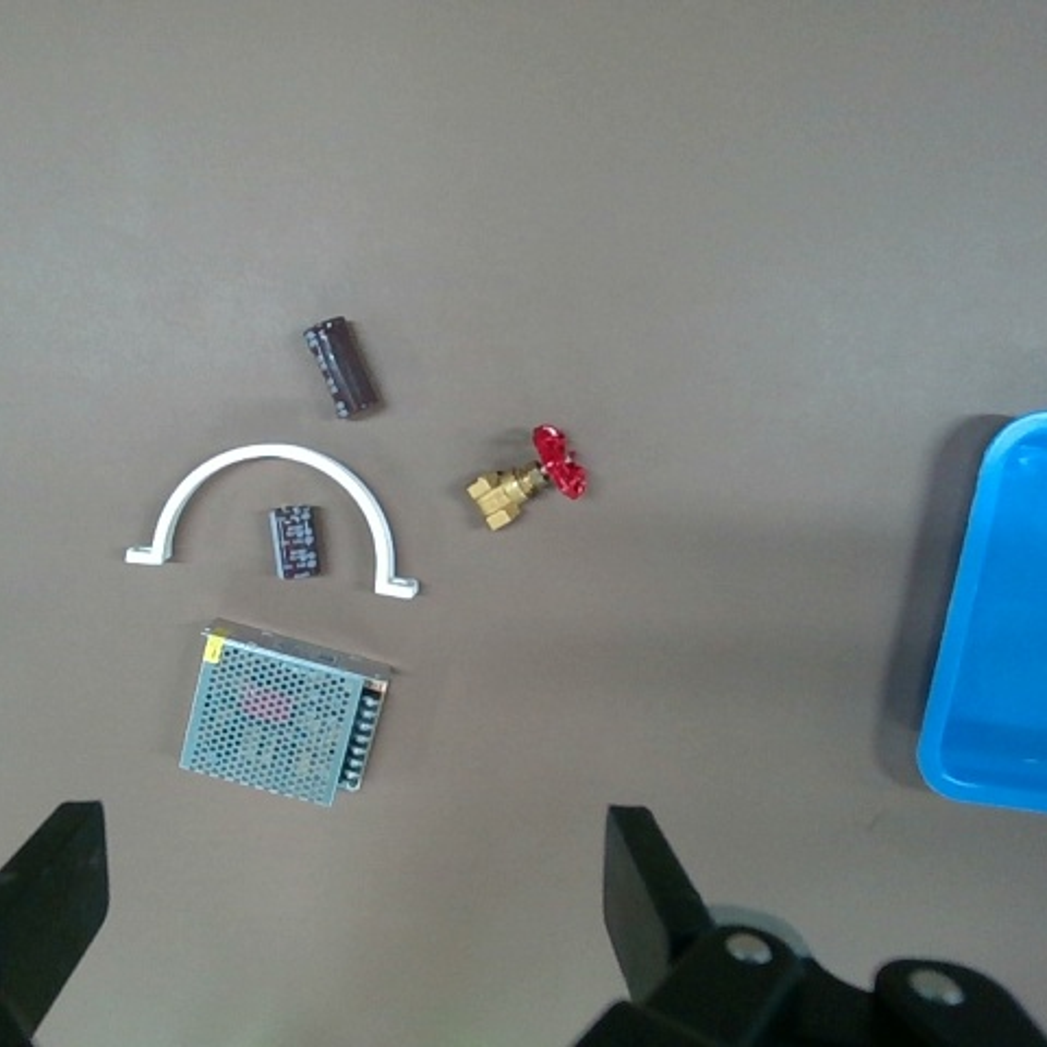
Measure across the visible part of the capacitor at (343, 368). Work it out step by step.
True span ≈ 6.4 cm
Edges: (324, 322), (362, 415)
Span in the image = √((362 - 324)² + (415 - 322)²) = 100 px
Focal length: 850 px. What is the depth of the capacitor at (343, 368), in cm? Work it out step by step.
Distance = focal length × true span / span in the image = 850 × 6.4 / 100 = 54.4 cm
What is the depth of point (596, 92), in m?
0.536
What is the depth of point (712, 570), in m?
0.580
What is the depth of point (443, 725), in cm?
60.6
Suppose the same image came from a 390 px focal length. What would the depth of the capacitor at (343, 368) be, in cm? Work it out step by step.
Distance = focal length × true span / span in the image = 390 × 6.4 / 100 = 25.0 cm
